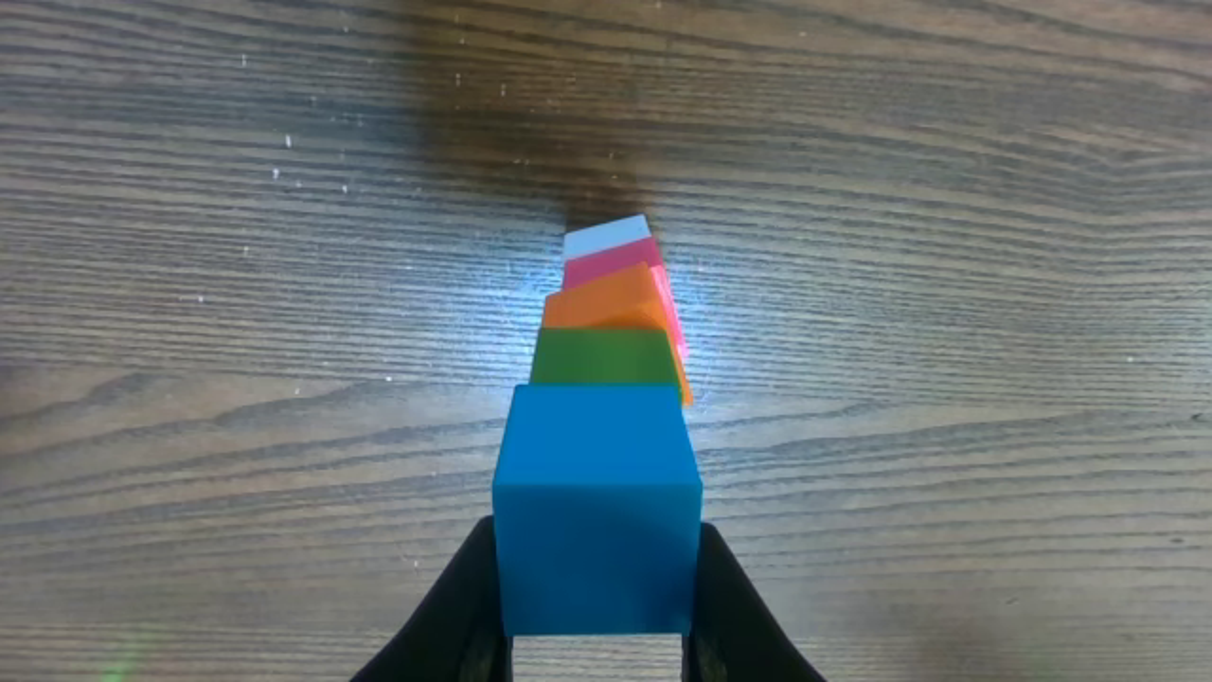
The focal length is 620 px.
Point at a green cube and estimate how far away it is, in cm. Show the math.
Location: (582, 357)
Edges: (534, 353), (674, 361)
Size in pixels = √((674 - 534)² + (361 - 353)²) = 140 px
Real size ≈ 2.4 cm
Distance = focal length × real size / size in pixels = 620 × 2.4 / 140 = 10.6 cm
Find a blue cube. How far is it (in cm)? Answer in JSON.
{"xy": [595, 484], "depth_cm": 7.5}
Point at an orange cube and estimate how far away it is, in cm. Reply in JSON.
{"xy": [612, 302], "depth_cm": 12.5}
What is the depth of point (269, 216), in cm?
18.9
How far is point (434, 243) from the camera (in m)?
0.194
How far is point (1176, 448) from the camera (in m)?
0.234
